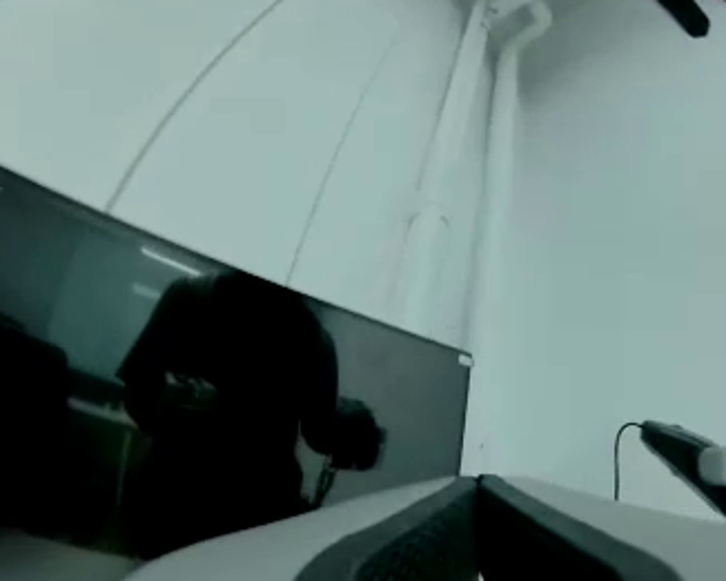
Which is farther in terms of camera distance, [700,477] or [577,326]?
[577,326]

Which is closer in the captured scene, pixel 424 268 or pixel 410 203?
pixel 424 268

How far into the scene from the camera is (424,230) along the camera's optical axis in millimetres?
672

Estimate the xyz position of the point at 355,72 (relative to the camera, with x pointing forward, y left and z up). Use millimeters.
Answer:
(803, 48, 543)

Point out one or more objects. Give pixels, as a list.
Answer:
- dark monitor [168, 406]

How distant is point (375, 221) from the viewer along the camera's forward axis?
0.740 meters

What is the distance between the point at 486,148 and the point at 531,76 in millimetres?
882

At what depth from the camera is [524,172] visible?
117.8 cm

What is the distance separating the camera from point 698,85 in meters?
0.653

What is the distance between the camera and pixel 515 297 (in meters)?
0.943

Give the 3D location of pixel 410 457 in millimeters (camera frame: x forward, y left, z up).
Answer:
(363, -47, -193)

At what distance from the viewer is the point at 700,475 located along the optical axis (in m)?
0.115

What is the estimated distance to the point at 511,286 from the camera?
0.944 m

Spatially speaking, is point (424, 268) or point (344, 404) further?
point (424, 268)

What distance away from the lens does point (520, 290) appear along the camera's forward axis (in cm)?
96.8

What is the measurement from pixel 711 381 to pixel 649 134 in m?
0.817

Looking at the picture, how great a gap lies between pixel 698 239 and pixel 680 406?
433 mm

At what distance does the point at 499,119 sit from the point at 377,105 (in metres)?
0.492
